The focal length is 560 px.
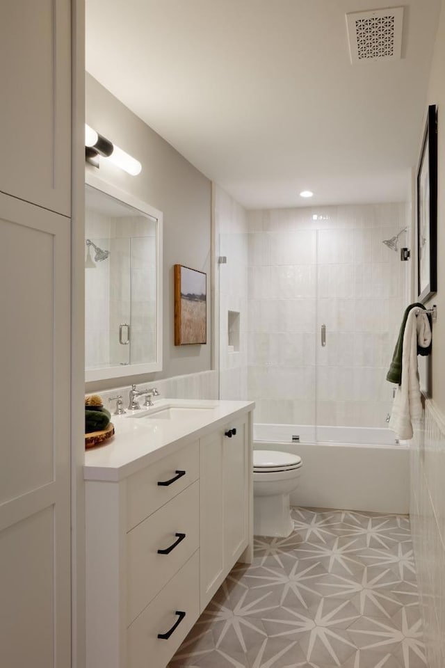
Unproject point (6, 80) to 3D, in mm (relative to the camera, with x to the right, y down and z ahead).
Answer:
(-473, -555, 1231)

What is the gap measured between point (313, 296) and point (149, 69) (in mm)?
2200

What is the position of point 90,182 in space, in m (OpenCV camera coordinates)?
(-0.55, -0.63, 2.35)

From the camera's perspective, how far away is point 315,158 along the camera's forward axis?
11.7ft

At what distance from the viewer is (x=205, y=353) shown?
399 cm

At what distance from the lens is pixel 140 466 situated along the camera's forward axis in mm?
1574

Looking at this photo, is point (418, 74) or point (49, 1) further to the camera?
point (418, 74)

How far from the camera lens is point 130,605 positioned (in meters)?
1.55

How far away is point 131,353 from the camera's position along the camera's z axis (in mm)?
2764

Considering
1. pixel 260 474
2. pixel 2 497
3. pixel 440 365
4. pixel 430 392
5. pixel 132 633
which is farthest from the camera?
pixel 260 474

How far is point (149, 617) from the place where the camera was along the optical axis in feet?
5.47

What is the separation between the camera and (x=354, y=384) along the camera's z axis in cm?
409

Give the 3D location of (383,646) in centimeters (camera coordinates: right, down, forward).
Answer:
(62, 120, 216)

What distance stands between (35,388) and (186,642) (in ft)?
4.56

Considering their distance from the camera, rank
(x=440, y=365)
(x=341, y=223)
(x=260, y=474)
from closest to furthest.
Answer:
(x=440, y=365) < (x=260, y=474) < (x=341, y=223)

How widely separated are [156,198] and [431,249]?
160 centimetres

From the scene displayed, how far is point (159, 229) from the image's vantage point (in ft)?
10.2

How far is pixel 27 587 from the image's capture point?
4.23 feet

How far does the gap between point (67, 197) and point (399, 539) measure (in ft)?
9.19

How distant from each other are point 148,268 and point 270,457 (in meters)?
1.42

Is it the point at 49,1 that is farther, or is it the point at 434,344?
the point at 434,344

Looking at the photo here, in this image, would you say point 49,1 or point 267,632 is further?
point 267,632

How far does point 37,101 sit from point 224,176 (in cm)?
272
